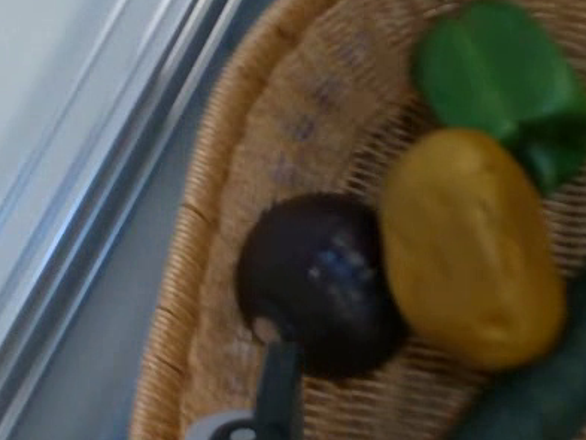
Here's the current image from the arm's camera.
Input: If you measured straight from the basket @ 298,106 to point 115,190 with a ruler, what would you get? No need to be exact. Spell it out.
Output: Sixteen centimetres
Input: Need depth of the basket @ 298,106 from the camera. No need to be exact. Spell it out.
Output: Forty-five centimetres
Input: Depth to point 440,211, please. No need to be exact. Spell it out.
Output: Thirty-four centimetres
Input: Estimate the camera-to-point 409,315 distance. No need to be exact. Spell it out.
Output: Thirty-five centimetres
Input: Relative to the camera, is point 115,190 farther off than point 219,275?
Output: Yes
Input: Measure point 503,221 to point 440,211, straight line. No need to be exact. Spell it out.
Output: Two centimetres
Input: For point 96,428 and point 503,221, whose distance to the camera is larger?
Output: Point 96,428
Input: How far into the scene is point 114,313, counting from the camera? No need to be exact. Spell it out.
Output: Fifty-nine centimetres
